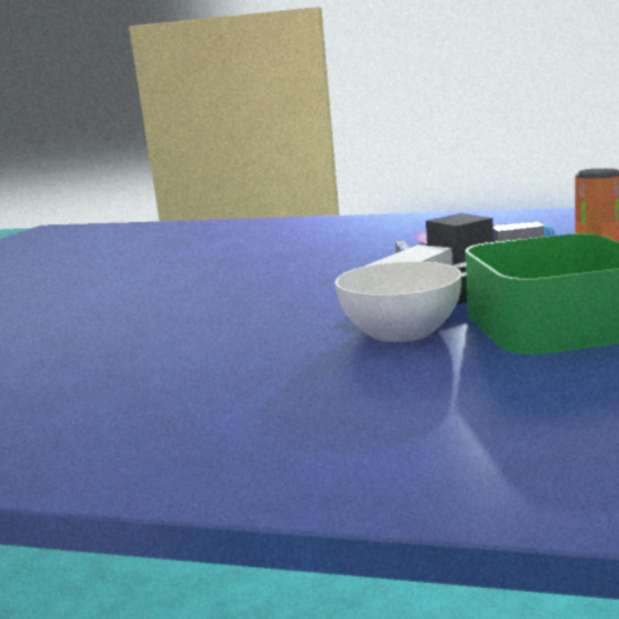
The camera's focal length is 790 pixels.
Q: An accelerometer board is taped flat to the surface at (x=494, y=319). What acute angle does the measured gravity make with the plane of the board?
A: around 0 deg
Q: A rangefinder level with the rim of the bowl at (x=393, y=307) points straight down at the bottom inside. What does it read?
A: around 0.055 m
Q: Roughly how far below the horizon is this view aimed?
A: around 17 deg
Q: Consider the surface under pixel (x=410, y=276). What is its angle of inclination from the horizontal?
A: around 78 deg
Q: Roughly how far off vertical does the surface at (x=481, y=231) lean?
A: around 0 deg
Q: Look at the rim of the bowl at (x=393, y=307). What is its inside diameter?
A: around 0.127 m
